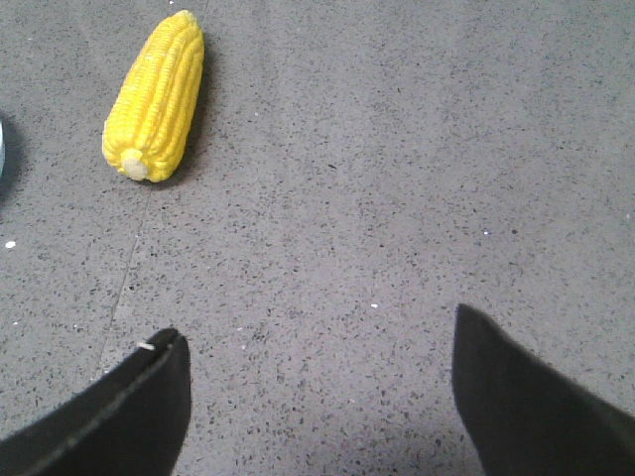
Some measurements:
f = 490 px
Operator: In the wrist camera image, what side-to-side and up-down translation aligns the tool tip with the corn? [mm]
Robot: left 109, up 21
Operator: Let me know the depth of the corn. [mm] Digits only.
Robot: 306
